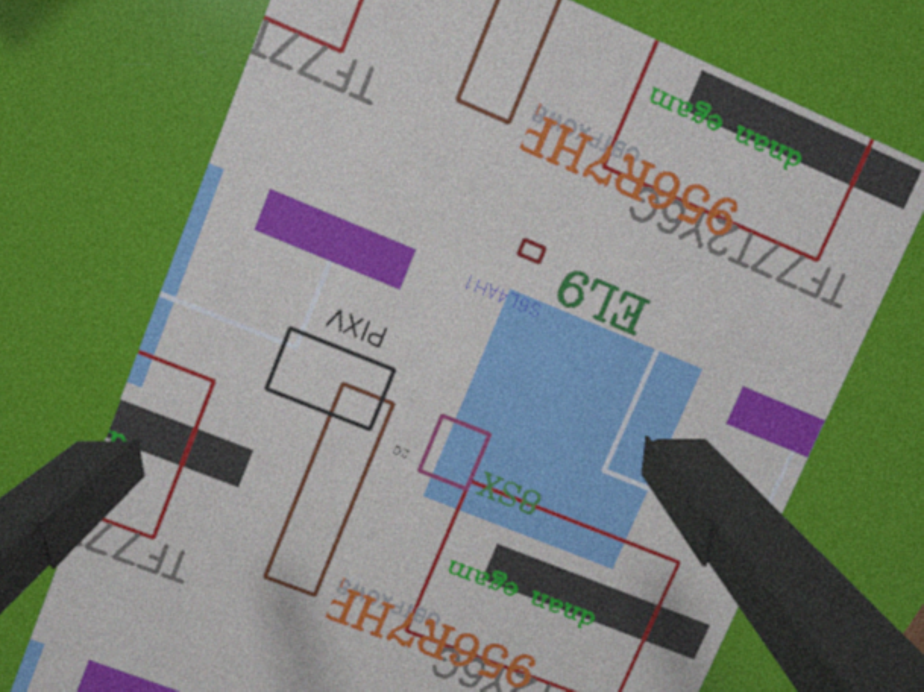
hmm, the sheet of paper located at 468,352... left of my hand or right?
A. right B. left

A. right

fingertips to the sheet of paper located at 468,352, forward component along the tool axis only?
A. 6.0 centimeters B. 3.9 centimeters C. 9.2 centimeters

A. 6.0 centimeters

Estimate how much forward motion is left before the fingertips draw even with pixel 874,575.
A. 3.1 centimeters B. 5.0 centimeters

B. 5.0 centimeters

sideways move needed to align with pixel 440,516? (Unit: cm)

1.0 centimeters to the right

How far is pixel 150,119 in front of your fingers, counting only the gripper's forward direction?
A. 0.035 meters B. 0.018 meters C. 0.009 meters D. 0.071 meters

D. 0.071 meters

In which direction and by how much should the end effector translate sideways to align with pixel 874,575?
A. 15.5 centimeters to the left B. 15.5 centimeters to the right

B. 15.5 centimeters to the right

